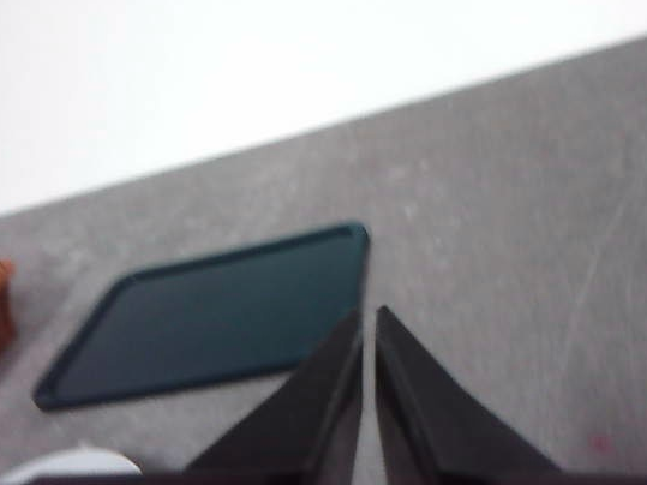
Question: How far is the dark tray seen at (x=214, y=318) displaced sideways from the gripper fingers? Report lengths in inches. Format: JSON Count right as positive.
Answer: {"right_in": -4.9}

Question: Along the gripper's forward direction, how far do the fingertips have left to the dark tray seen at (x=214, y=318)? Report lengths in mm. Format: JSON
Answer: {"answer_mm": 272}

